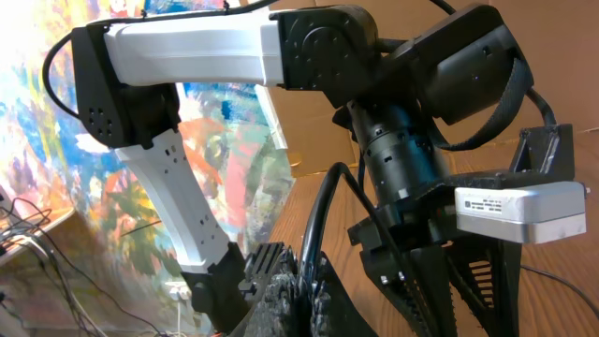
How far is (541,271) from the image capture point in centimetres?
44.7

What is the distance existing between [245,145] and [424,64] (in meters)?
0.85

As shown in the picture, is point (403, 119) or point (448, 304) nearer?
point (448, 304)

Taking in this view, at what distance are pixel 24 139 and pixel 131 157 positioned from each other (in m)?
1.39

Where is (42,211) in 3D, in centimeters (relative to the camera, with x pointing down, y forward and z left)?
(20.8, 140.7, 118.9)

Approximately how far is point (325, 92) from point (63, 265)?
5.643 feet

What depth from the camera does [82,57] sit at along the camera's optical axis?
27.2 centimetres

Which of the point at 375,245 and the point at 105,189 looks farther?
the point at 105,189

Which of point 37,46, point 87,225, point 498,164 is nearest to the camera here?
point 498,164

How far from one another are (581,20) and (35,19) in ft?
5.05

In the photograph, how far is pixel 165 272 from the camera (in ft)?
4.78

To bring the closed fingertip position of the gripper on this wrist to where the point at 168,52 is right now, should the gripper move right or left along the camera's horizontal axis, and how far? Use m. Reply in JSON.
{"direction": "left", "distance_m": 0.110}

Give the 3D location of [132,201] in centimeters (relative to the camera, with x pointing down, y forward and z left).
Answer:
(15.0, 129.1, 70.1)

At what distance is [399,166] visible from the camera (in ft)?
0.71

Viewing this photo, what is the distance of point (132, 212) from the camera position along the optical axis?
1322mm

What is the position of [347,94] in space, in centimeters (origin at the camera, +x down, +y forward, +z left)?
(-5.3, 22.2, -3.7)

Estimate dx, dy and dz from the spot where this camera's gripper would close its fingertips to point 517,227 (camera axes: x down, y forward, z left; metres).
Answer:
(-0.008, 0.039, -0.098)

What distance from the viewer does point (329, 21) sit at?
0.20 meters

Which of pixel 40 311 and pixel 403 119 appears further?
pixel 40 311

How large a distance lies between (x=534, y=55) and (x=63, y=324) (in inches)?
88.93

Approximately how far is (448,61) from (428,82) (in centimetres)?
1.9

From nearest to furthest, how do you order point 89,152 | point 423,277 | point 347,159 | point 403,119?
point 423,277 < point 403,119 < point 347,159 < point 89,152

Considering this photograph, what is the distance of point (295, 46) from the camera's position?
8.58 inches

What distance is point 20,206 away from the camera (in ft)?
4.75

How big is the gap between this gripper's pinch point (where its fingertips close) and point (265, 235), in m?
1.12

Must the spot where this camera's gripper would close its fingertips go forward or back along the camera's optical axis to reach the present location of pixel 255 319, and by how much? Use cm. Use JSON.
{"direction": "back", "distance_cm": 3.3}

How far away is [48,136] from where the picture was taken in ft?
4.08
